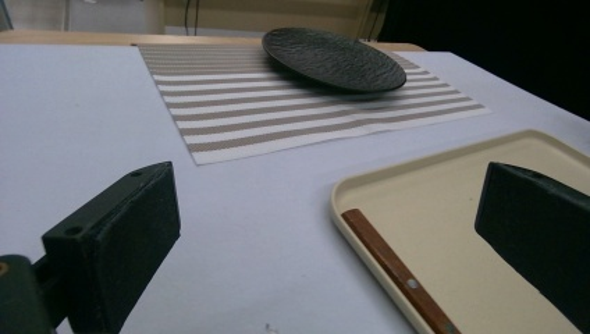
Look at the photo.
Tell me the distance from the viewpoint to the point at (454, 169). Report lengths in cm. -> ~30.4 centimetres
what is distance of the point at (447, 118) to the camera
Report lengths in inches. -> ~15.9 inches
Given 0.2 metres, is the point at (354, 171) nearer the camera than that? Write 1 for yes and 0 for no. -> 0
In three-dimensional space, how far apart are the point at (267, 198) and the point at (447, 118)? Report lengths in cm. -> ~30.1 centimetres
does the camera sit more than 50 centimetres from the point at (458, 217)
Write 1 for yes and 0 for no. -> 0
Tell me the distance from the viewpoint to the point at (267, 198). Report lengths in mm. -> ~222 millimetres
